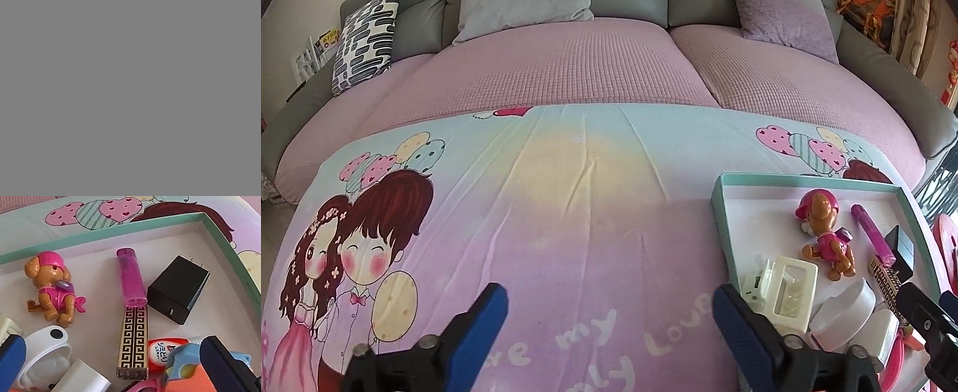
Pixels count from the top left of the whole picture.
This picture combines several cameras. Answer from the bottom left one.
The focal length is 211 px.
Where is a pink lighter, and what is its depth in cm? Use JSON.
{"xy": [130, 276], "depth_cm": 19.5}
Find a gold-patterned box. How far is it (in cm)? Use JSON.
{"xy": [134, 343], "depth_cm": 14.2}
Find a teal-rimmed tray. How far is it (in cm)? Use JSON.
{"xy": [253, 290], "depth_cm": 16.9}
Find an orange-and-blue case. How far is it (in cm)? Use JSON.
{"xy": [193, 379], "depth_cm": 12.5}
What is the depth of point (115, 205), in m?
0.30
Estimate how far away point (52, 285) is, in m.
0.20
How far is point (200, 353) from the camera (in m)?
0.10
